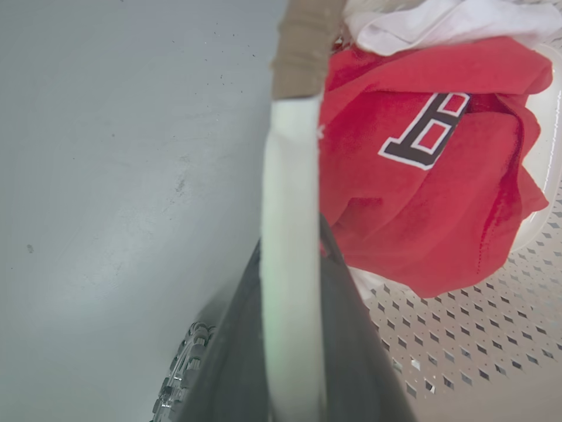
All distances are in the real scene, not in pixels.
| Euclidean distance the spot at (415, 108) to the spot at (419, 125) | 1.1 centimeters |
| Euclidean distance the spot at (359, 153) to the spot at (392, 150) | 1.9 centimeters |
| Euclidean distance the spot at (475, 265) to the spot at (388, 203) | 10.0 centimeters |
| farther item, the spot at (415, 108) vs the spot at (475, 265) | the spot at (475, 265) |
